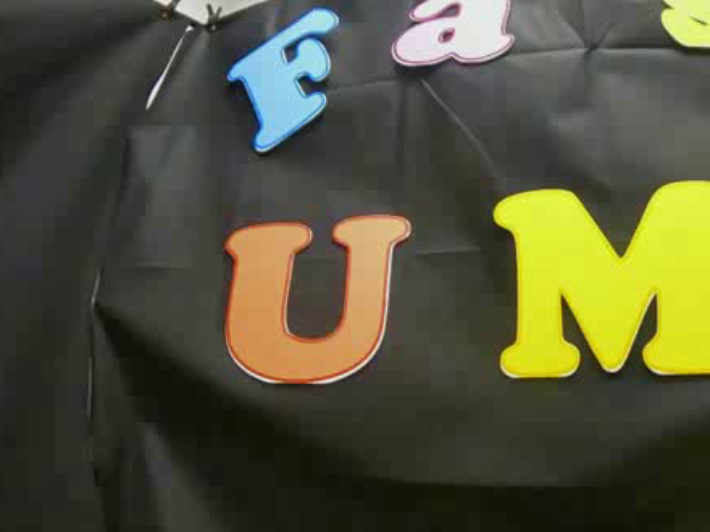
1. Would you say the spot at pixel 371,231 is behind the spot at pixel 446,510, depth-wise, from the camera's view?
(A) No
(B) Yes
B
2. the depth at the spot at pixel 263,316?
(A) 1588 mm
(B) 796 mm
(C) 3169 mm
B
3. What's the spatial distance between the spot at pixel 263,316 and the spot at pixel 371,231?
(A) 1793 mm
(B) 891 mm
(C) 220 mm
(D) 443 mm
C
